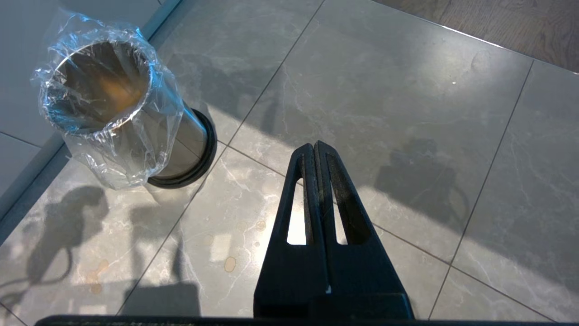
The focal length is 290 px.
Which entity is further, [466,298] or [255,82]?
[255,82]

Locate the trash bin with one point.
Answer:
(113, 113)

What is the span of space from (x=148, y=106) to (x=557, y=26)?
1.056 meters

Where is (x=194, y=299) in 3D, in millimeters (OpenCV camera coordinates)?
(-221, 302, 658)

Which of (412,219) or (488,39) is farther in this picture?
(488,39)

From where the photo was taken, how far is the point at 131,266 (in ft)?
2.276

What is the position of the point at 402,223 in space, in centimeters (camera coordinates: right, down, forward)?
(25.6, 13.2, 66.6)

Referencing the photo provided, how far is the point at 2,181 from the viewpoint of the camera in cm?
65.4

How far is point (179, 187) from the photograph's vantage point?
739 mm

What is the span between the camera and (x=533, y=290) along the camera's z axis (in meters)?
0.604

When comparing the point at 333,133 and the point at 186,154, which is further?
the point at 333,133

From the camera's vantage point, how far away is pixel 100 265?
2.298ft

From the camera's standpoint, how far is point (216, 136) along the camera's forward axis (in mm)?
774

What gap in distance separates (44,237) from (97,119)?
39.7 cm

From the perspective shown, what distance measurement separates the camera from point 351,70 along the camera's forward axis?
798 mm

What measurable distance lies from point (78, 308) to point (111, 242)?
14.9 cm

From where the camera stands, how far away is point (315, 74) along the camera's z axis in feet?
2.638

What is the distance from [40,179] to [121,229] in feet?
0.938
